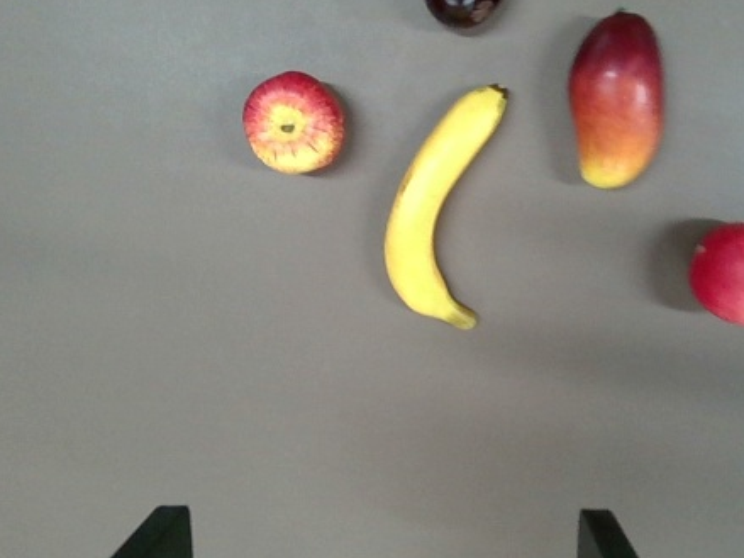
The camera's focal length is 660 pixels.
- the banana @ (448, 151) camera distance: 48.5 cm
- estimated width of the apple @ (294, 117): 6.9 cm
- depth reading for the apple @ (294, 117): 46.2 cm
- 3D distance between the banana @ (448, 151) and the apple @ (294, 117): 11.3 cm
